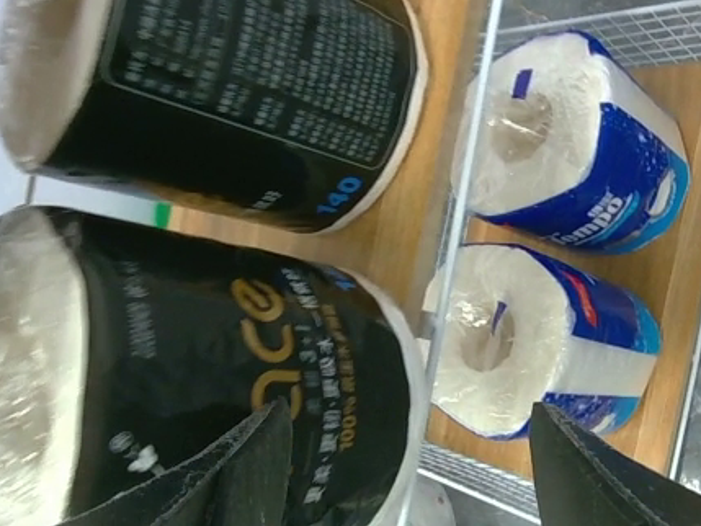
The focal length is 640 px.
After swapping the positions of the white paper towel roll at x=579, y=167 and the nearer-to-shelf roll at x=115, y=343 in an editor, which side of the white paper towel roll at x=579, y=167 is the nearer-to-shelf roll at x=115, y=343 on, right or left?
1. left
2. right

2

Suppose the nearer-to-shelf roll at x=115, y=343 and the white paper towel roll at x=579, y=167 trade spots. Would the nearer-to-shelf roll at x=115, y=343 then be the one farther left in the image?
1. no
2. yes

1

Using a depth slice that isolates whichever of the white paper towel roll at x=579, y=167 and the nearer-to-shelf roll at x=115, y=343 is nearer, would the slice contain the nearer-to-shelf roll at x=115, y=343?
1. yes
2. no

1

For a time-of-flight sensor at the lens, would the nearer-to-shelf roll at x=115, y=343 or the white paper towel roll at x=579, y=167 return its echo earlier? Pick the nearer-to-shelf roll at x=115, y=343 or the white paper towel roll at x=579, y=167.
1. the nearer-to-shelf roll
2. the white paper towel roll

1

